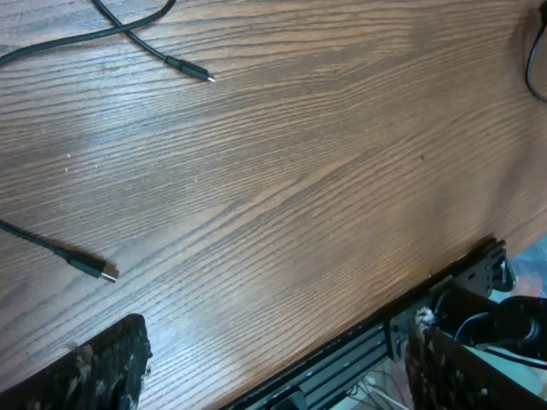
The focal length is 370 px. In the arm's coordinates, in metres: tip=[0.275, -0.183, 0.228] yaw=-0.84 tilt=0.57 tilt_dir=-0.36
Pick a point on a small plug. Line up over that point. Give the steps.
Small plug: pixel (92, 265)
Where the gripper would land: (135, 194)
Offset right in the picture ~ -0.036 m
Offset up in the picture ~ -0.052 m
Picture right, in the arm's axes = (cos(yaw), sin(yaw)) = (cos(-0.84), sin(-0.84)) = (0.667, -0.745)
Picture up, in the arm's axes = (-sin(yaw), cos(yaw)) = (0.745, 0.667)
Move = offset right * picture right + offset up * picture up = -0.036 * (0.667, -0.745) + (-0.052) * (0.745, 0.667) = (-0.063, -0.008) m
New position = tip + move = (0.275, -0.183) + (-0.063, -0.008) = (0.212, -0.191) m
Length of the move = sqrt((-0.063)**2 + (-0.008)**2) = 0.064 m
Already lined up (within 0.02 m)? 0.064 >= 0.02, so no
